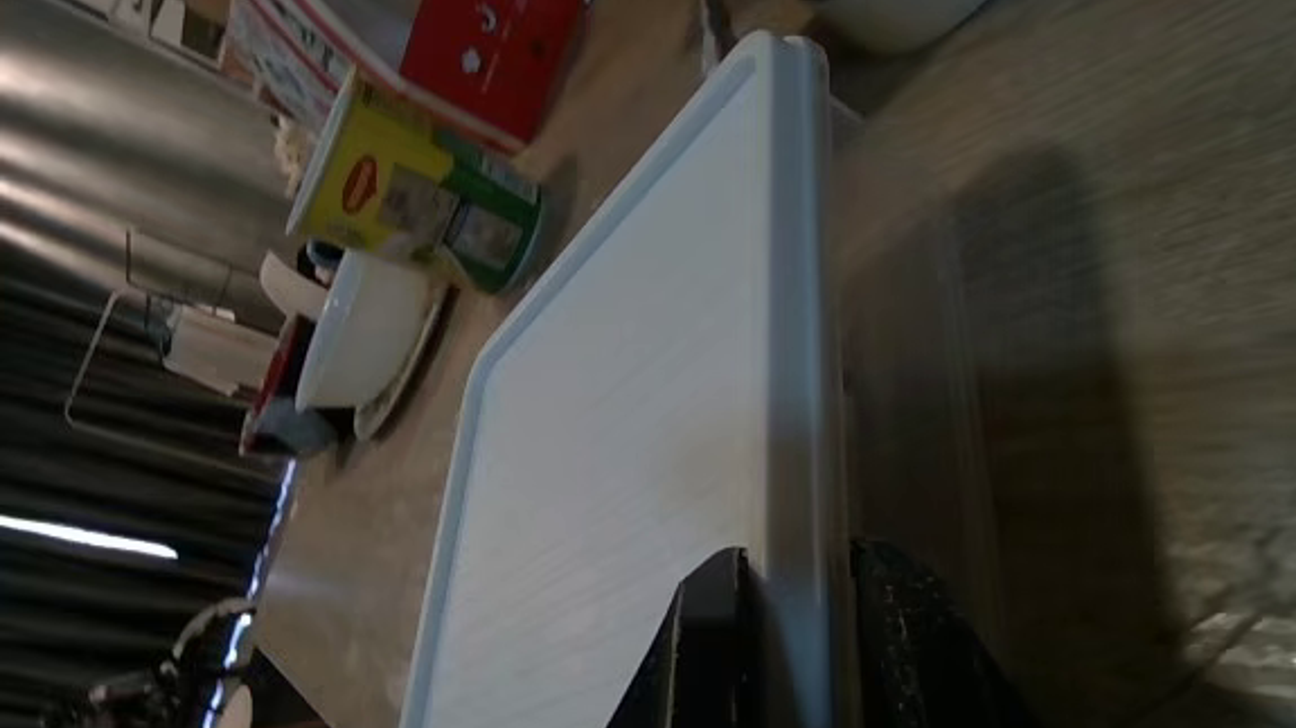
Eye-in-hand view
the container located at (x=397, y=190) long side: 4.3 inches
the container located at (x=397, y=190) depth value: 17.1 inches
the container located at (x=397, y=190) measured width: 2.7 inches
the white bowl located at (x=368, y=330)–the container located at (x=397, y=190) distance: 7.1 inches
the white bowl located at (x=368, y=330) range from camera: 23.2 inches
